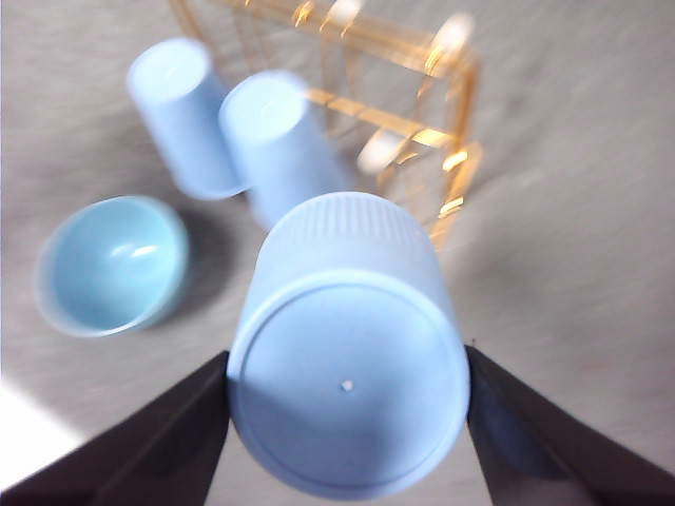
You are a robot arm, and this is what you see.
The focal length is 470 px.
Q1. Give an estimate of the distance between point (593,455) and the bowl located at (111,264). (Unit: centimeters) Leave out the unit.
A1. 44.6

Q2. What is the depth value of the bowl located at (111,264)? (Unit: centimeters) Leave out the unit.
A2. 43.9

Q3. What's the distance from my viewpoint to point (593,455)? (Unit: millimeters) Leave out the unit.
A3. 74

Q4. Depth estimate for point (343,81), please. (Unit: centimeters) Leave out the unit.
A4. 50.7

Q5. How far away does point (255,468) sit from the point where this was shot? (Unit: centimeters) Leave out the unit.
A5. 37.2

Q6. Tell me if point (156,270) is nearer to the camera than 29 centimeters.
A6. No.

